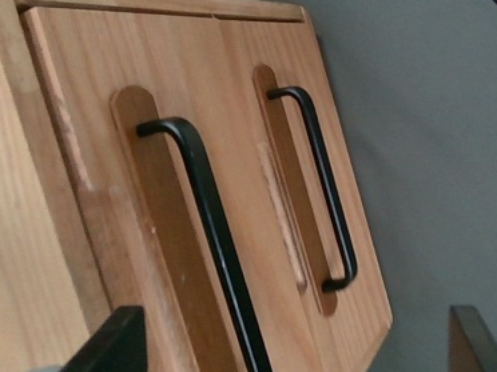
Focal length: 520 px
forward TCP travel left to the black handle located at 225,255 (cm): 11.8
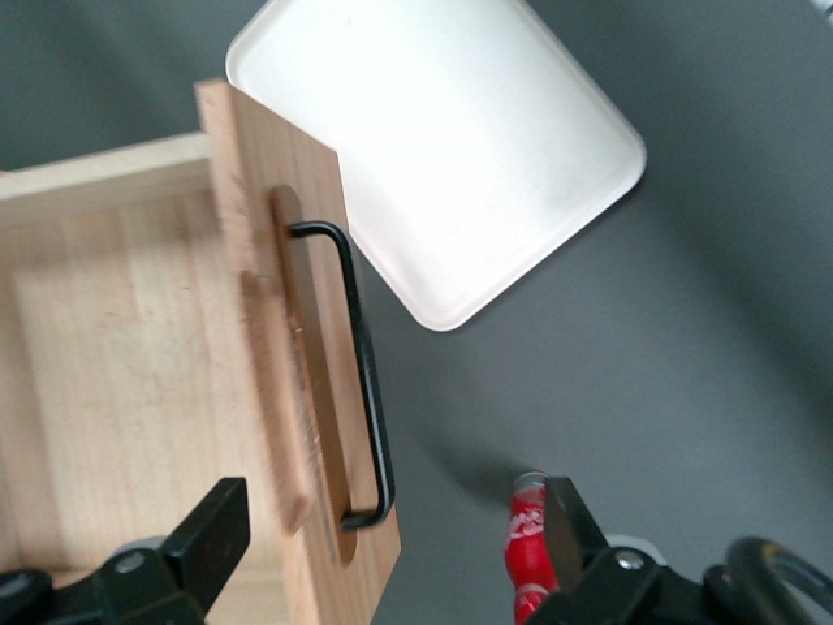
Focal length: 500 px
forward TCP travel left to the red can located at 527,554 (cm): 22.4
